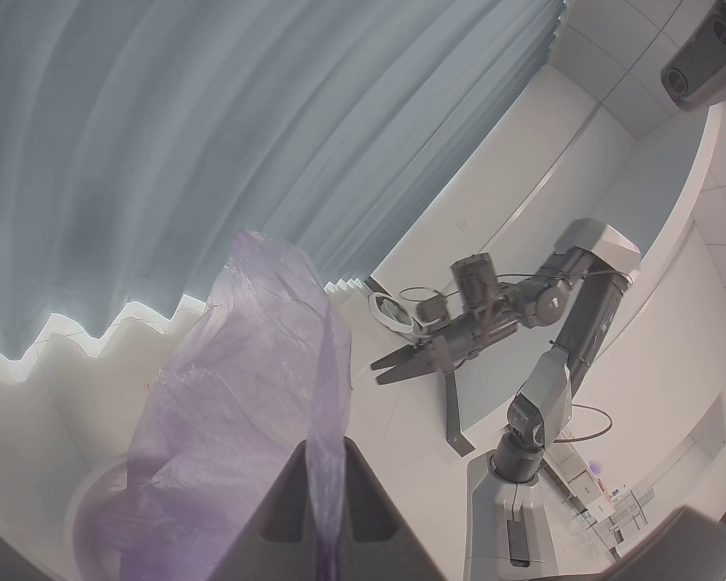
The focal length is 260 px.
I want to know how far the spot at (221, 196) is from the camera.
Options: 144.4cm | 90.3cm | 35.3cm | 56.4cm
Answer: 56.4cm
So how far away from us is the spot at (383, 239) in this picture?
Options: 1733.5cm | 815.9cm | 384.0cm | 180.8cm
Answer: 180.8cm
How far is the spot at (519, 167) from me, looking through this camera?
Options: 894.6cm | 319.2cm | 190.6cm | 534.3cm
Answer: 190.6cm
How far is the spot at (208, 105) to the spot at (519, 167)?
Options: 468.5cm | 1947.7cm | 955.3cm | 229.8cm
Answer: 229.8cm
